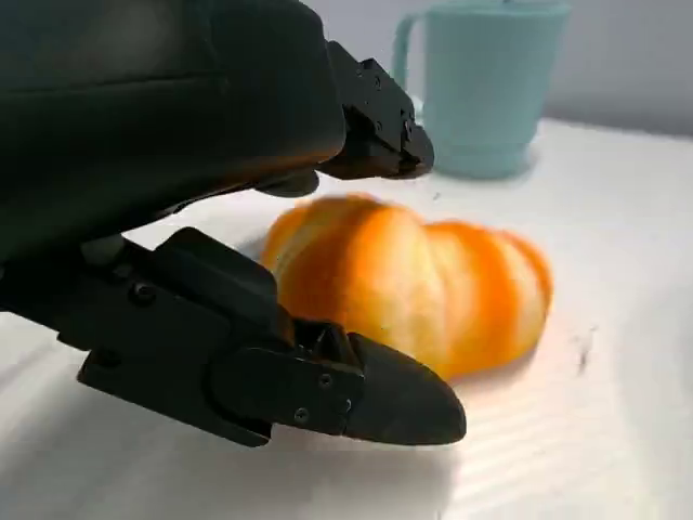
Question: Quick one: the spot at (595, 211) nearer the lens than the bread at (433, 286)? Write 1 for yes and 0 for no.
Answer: 0

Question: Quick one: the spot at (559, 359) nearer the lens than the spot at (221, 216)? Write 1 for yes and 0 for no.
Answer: 1

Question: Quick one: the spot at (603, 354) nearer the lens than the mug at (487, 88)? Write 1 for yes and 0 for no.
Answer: 1

